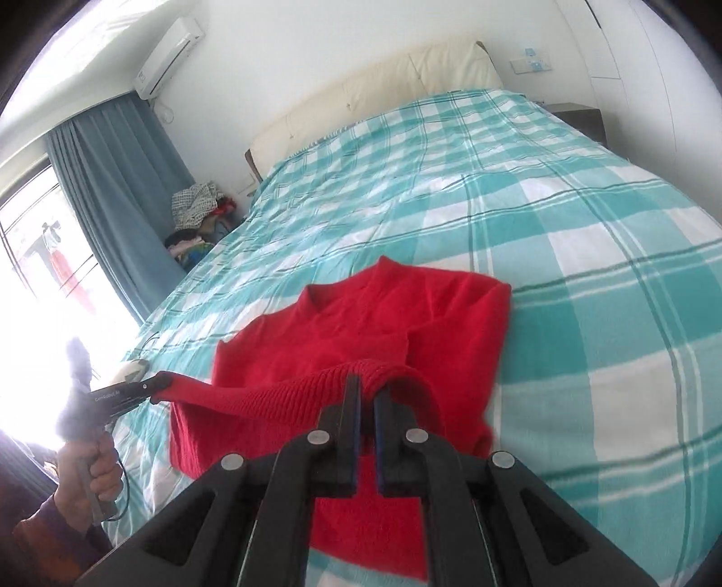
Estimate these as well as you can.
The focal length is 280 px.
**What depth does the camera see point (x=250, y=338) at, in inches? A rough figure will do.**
16 in

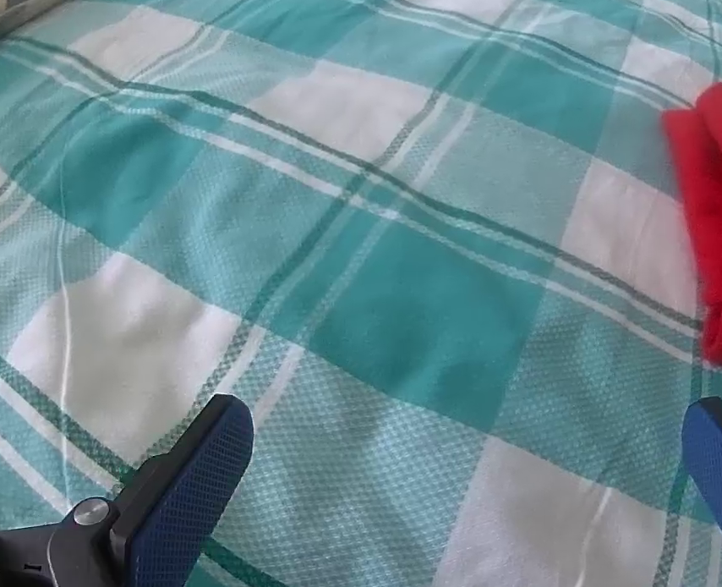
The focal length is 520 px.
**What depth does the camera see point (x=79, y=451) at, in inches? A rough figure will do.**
6 in

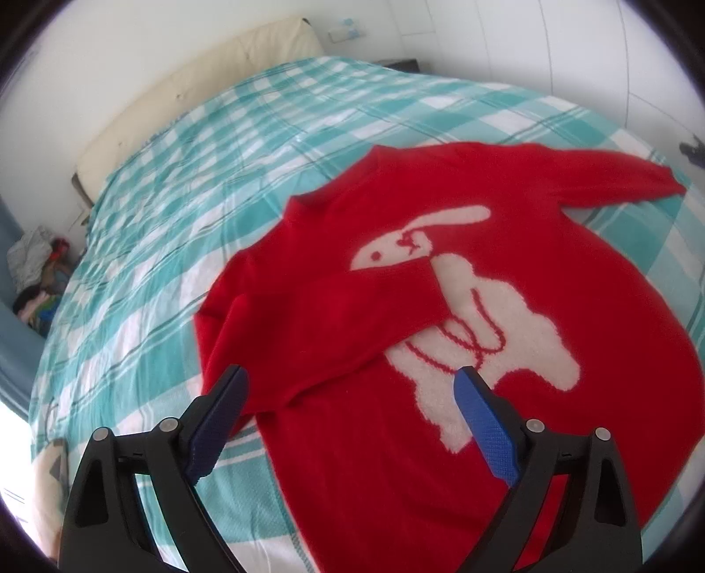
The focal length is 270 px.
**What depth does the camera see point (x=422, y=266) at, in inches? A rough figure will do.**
9 in

